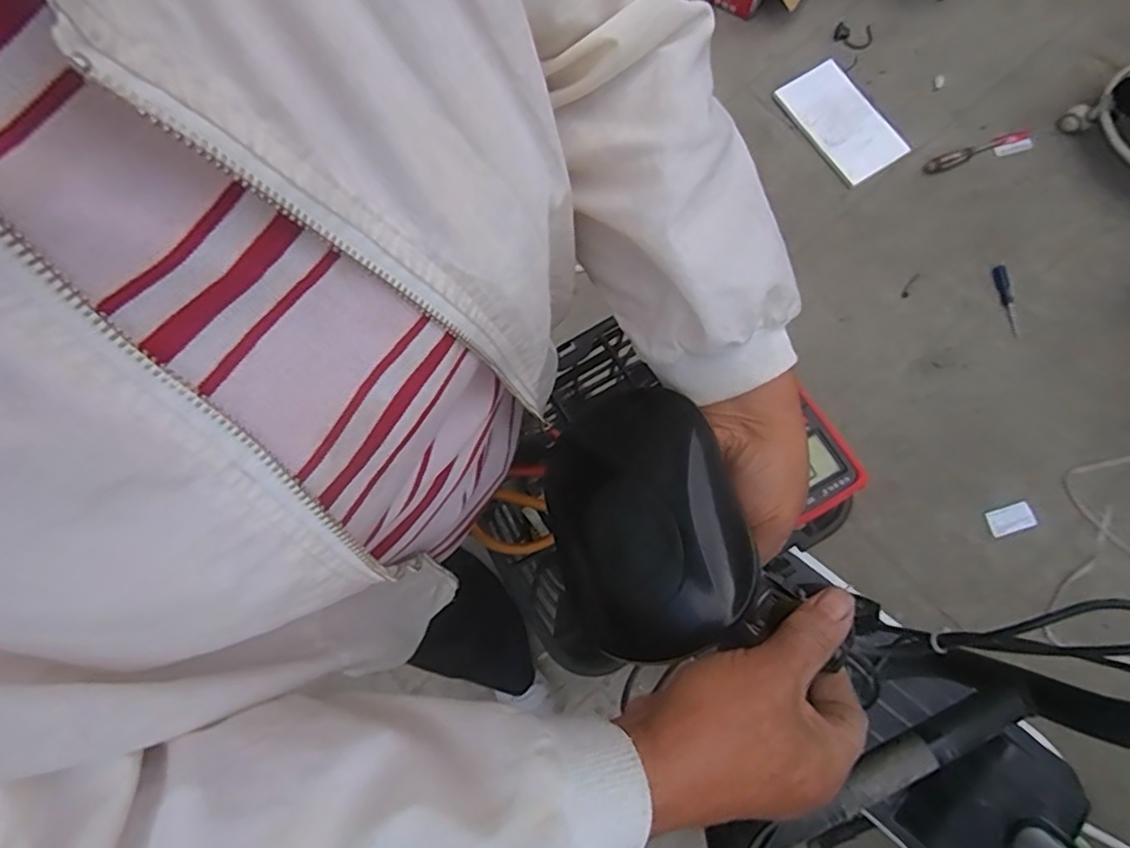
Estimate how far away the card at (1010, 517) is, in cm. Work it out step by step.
Edges: (987, 527), (1033, 512)
Actual size ≈ 9.8 cm
Size in pixels = sqrt((1033 - 987)^2 + (527 - 512)^2) = 48 px
Focal length ≈ 620 px
Depth = focal length * actual size / size in pixels = 620 * 9.8 / 48 = 126.6 cm
